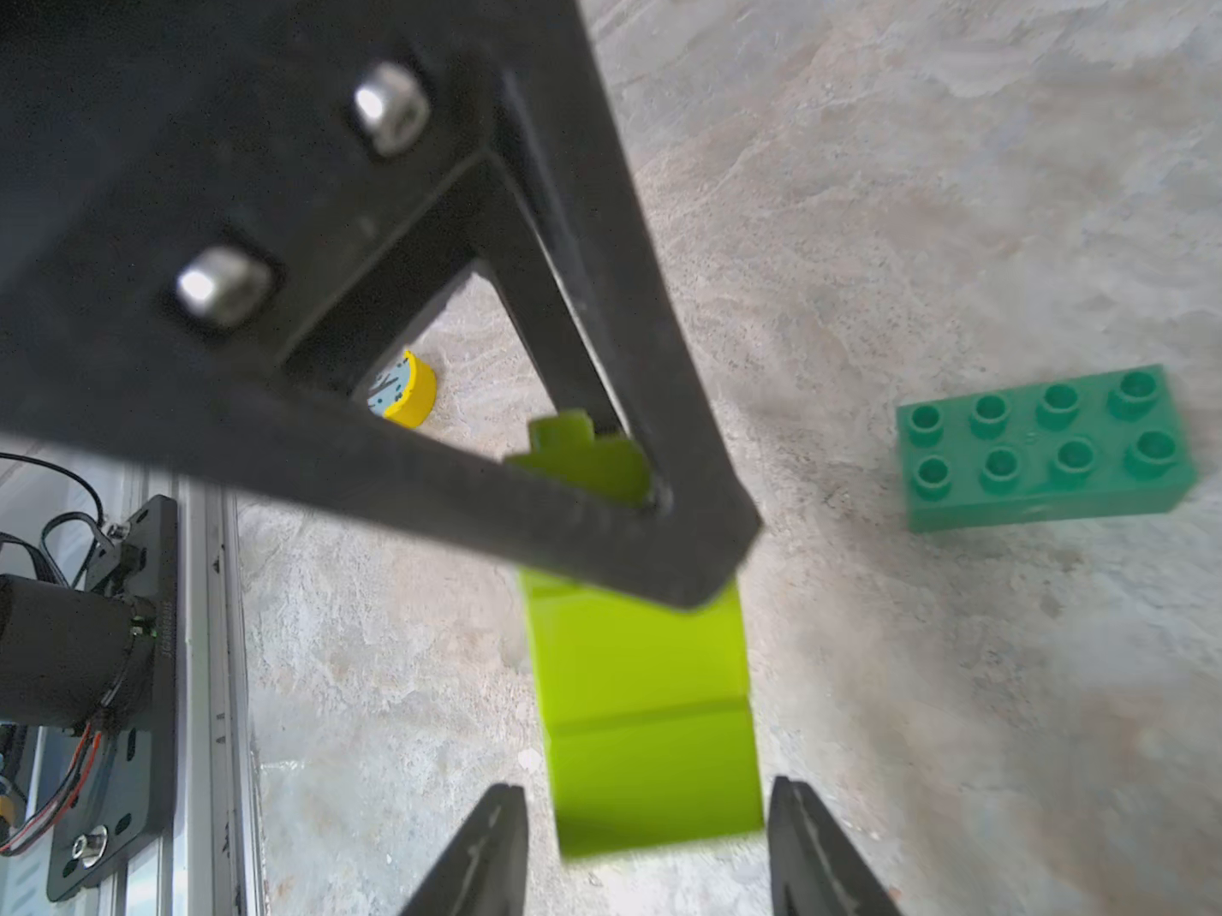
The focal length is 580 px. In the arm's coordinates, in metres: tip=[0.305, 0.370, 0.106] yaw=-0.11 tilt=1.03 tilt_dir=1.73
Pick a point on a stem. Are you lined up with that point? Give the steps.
Stem: pixel (649, 689)
Going straight down, the gripper lands at: (647, 806)
Offset right in the image ≈ 0.008 m
Offset up in the image ≈ 0.014 m
Image right, in the arm's axes = (cos(yaw), sin(yaw)) = (cos(-0.11), sin(-0.11)) = (0.994, -0.110)
Image up, in the arm's axes = (-sin(yaw), cos(yaw)) = (0.110, 0.994)
Move = offset right × image right + offset up × image up = 0.008 × (0.994, -0.110) + 0.014 × (0.110, 0.994) = (0.009, 0.013) m
Goal = tip + move = (0.305, 0.370) + (0.009, 0.013) = (0.314, 0.383) m
Length of the move = √(0.009² + 0.013²) = 0.016 m
Lined up (within 0.02 m)? 0.016 < 0.02, so yes
